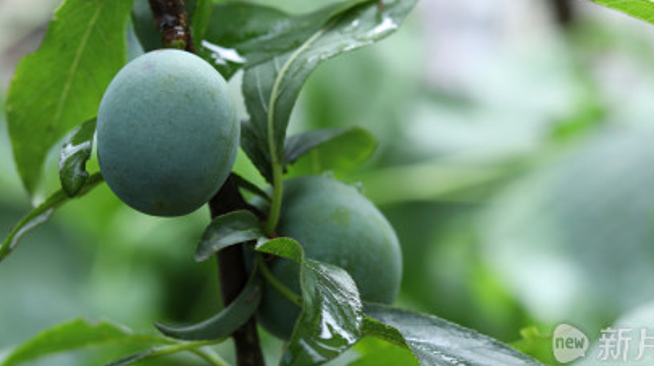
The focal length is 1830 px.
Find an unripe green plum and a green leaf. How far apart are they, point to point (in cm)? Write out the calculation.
Unripe green plum: pixel (167, 133), depth ≈ 41.3 cm
Green leaf: pixel (616, 2), depth ≈ 43.8 cm
Gap in the image plane ≈ 11.1 cm
Depth gap = 43.8 − 41.3 = 2.5 cm
Straight-line distance = √(gap in the image plane² + depth gap²) = √(11.1² + 2.5²) = 11.4 cm
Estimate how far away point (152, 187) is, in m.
0.418
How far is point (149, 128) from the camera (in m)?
0.413
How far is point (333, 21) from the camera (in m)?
0.471
